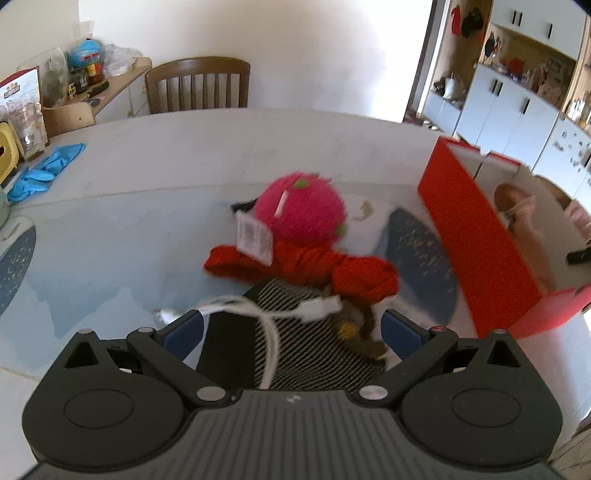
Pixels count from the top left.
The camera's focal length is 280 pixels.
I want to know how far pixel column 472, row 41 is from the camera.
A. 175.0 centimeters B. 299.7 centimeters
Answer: A.
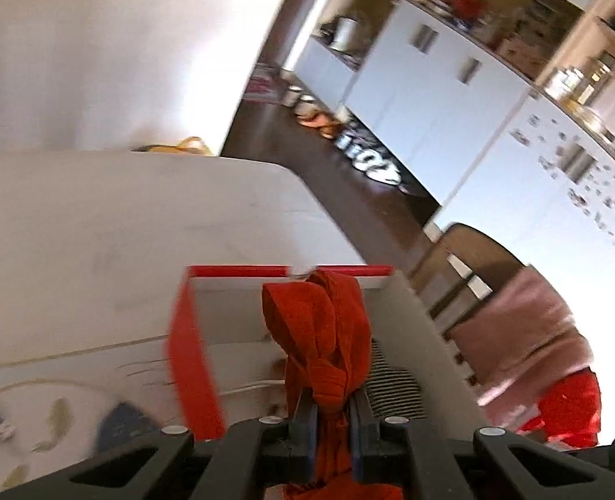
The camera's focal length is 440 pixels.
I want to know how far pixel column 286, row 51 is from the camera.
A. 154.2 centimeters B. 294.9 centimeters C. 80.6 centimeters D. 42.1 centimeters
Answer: B.
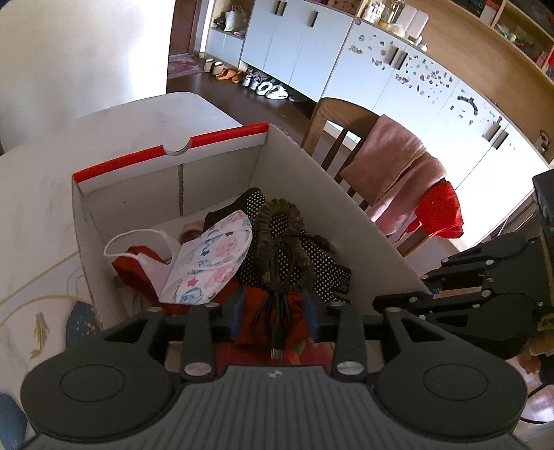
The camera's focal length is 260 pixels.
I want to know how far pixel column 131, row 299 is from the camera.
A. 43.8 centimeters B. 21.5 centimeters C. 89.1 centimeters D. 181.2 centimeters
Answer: B.
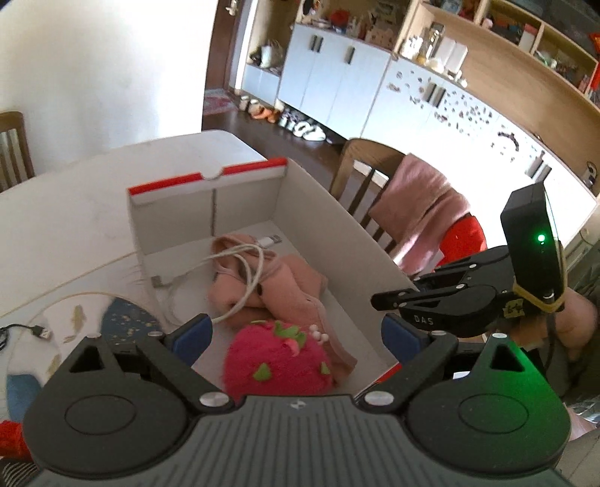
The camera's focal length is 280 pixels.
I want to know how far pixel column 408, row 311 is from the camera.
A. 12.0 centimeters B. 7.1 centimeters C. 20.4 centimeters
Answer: C.
